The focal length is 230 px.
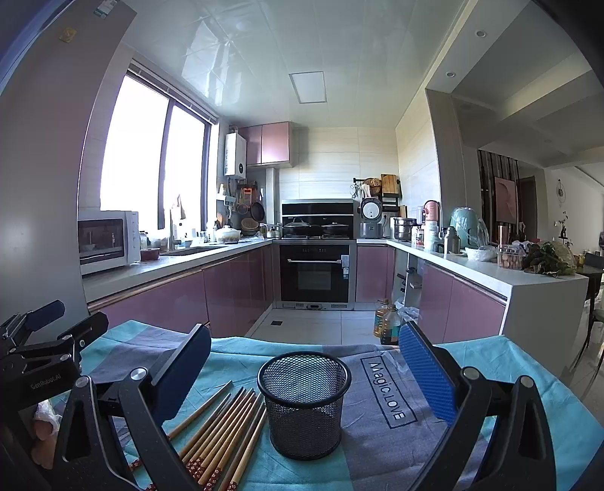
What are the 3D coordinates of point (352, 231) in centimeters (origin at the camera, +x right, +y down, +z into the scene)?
(56.5, -34.9, 264.3)

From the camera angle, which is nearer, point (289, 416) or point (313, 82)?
point (289, 416)

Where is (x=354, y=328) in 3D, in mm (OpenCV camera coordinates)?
(471, 616, 2066)

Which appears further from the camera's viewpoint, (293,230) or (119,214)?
(293,230)

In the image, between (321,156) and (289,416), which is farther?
(321,156)

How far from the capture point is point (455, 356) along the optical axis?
0.338 meters

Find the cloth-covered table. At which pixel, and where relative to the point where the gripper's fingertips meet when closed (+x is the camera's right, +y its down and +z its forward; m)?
(378, 446), offset (0.082, 0.169, 0.058)

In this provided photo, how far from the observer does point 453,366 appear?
0.214 ft

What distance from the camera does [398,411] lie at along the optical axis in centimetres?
24.0

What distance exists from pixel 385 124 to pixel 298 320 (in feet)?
8.522

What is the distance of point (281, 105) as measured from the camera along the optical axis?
6.802 feet

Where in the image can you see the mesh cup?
(304, 404)

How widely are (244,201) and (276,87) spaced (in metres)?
1.461

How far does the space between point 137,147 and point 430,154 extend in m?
2.351

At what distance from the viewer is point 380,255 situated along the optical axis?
2.354m

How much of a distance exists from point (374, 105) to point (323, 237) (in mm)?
1600

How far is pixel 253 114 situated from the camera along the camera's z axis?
2252mm

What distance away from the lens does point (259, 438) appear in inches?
8.13

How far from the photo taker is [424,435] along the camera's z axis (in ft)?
0.613
